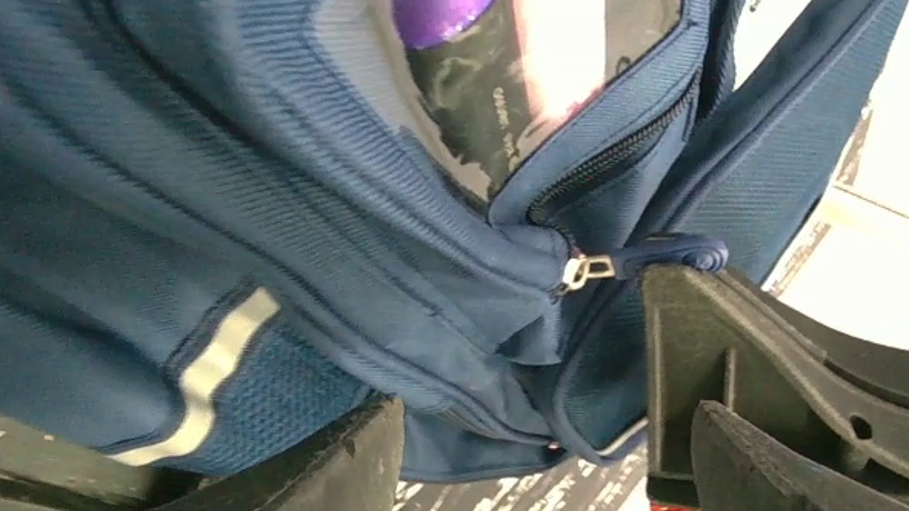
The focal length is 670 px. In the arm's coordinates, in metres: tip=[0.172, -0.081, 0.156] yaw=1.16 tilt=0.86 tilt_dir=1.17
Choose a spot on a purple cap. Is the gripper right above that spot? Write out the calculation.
Purple cap: at (454, 0)
Spot straight below the gripper: (415, 313)
Gap right in the picture ~ 0.020 m
Gap up in the picture ~ 0.071 m
Picture right, in the arm's axes = (cos(yaw), sin(yaw)) = (cos(1.16), sin(1.16)) = (0.399, 0.917)
Picture up, in the arm's axes = (-sin(yaw), cos(yaw)) = (-0.917, 0.399)
Move = gap right * picture right + gap up * picture up = 0.020 * (0.399, 0.917) + 0.071 * (-0.917, 0.399) = (-0.057, 0.047) m
New position = tip + move = (0.172, -0.081) + (-0.057, 0.047) = (0.115, -0.034) m
Length of the move = sqrt((-0.057)**2 + 0.047**2) = 0.074 m
Lined up (within 0.02 m)? 0.074 >= 0.02, so no
